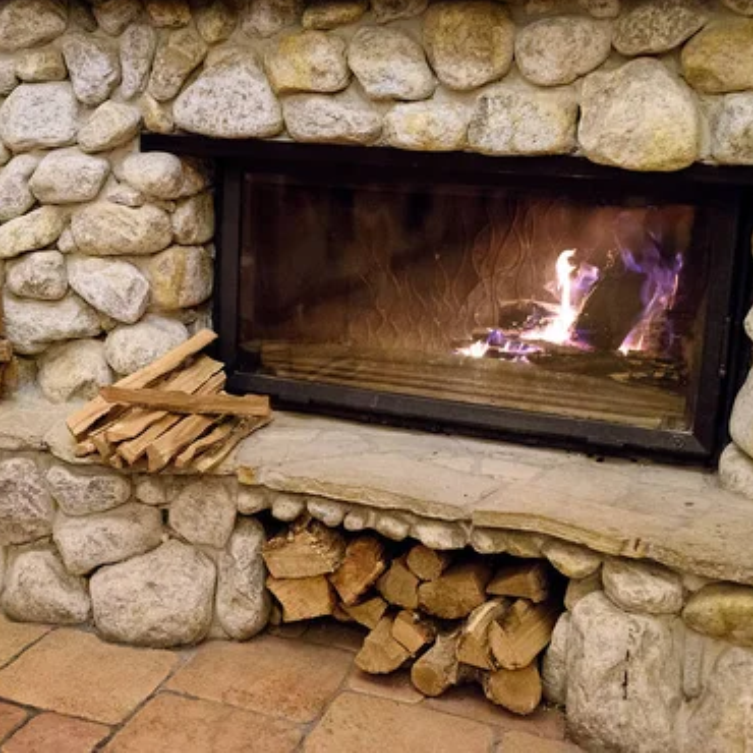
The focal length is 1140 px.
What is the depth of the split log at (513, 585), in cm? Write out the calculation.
Endpoints: (488, 582), (548, 592)
Actual size ≈ 11.9 cm
Size in the image = √((548 − 488)² + (592 − 582)²) = 61 px
Distance = focal length × actual size ÷ size in the image = 1140 × 11.9 ÷ 61 = 222.4 cm
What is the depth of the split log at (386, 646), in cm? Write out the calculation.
Endpoints: (356, 666), (401, 643)
Actual size ≈ 10.3 cm
Size in the image = √((401 − 356)² + (666 − 643)²) = 51 px
Distance = focal length × actual size ÷ size in the image = 1140 × 10.3 ÷ 51 = 230.2 cm
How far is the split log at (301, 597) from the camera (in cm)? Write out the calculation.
Endpoints: (275, 599), (335, 598)
Actual size ≈ 12.8 cm
Size in the image = √((335 − 275)² + (599 − 598)²) = 60 px
Distance = focal length × actual size ÷ size in the image = 1140 × 12.8 ÷ 60 = 243.2 cm
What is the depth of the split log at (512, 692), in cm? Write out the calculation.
Endpoints: (482, 688), (542, 688)
Actual size ≈ 11.6 cm
Size in the image = 542 − 482 = 60 px
Distance = focal length × actual size ÷ size in the image = 1140 × 11.6 ÷ 60 = 220.4 cm
